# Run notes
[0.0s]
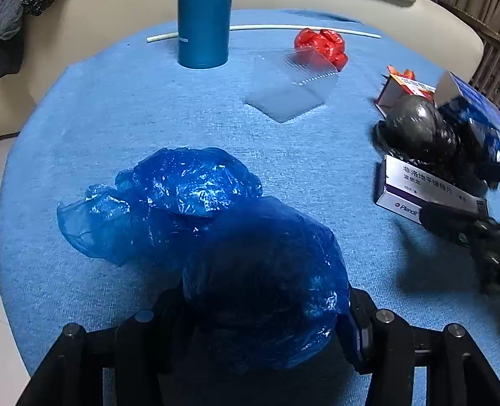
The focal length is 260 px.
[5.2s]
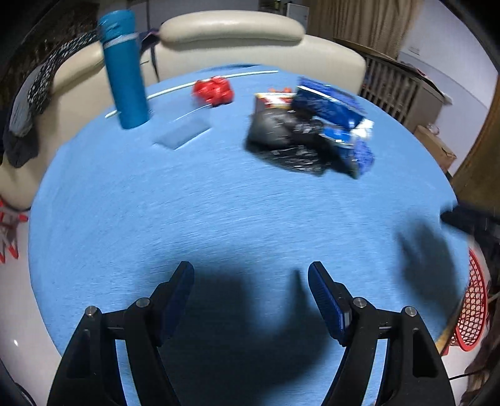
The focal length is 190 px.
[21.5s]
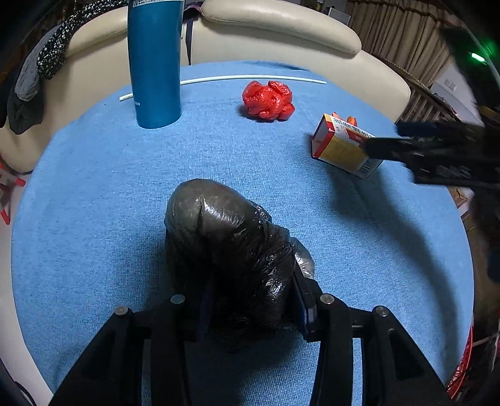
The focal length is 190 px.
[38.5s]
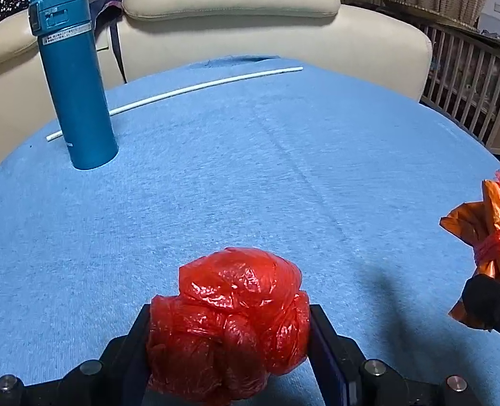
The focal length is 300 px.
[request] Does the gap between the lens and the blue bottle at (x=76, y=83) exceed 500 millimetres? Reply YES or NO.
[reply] NO
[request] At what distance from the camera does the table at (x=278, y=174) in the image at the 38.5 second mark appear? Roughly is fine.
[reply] about 315 millimetres
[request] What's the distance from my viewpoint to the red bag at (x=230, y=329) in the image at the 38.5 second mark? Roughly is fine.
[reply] about 89 millimetres
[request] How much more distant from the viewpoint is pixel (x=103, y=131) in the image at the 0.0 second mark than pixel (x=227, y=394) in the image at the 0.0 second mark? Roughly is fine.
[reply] about 98 millimetres
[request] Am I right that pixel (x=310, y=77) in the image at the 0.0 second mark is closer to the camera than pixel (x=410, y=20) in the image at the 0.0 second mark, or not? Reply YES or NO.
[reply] YES
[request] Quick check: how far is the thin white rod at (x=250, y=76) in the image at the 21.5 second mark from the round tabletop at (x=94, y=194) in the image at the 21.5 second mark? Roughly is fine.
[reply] about 388 millimetres
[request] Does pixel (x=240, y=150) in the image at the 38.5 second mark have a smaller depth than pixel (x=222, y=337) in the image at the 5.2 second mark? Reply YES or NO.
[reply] NO
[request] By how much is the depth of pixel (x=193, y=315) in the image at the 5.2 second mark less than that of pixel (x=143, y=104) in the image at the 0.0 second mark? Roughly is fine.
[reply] 102 millimetres
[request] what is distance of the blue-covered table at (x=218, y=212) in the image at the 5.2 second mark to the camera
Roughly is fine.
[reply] about 171 millimetres
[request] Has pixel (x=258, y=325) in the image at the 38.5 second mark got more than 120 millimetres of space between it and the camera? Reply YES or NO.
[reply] NO
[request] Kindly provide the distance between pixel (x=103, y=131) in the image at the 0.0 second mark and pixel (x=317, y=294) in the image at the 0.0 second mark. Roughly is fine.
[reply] about 214 millimetres
